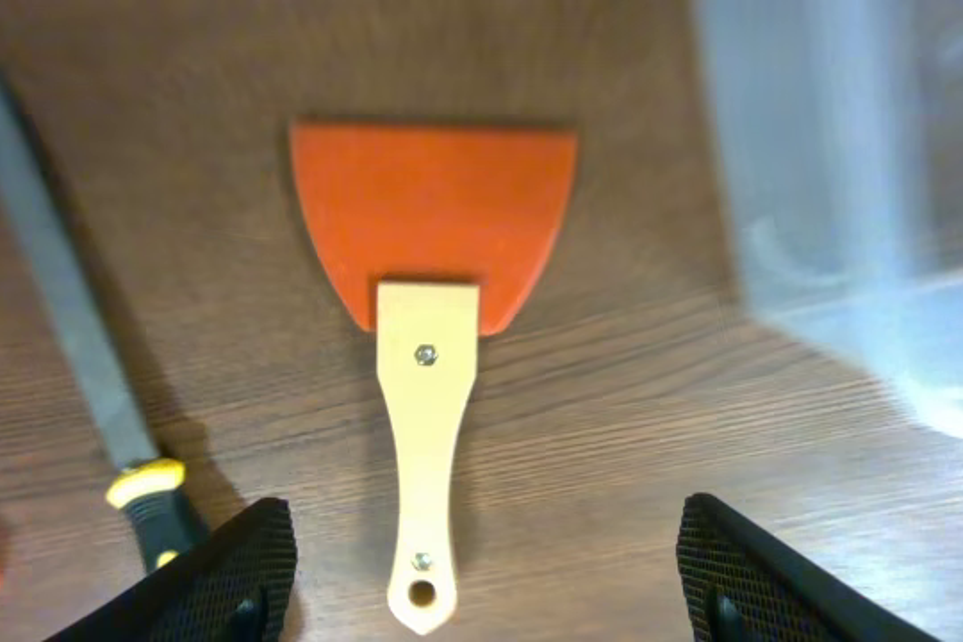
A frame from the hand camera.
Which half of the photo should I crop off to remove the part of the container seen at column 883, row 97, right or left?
Right.
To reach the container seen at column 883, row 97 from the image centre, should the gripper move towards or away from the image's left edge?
Away from.
